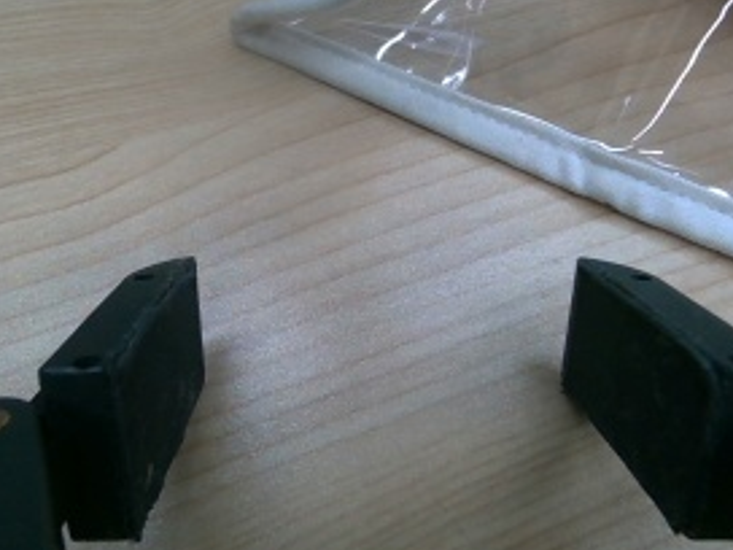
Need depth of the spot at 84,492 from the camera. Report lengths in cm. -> 6.8 cm.
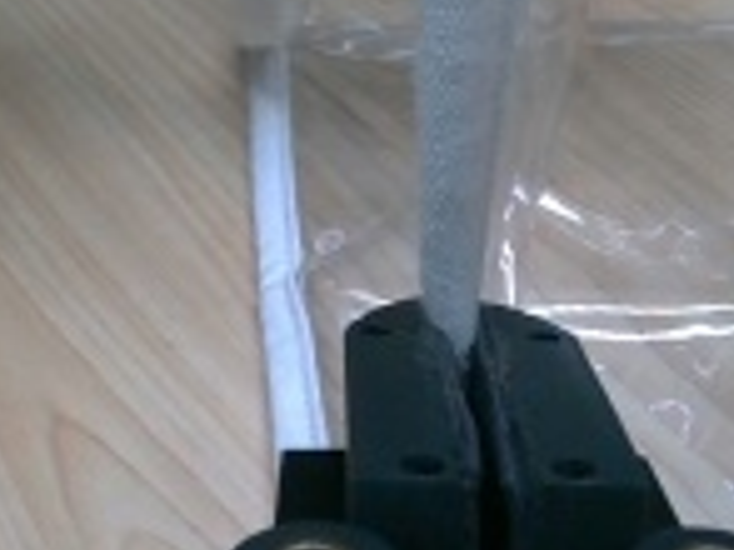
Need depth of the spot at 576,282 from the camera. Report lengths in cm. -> 24.2 cm.
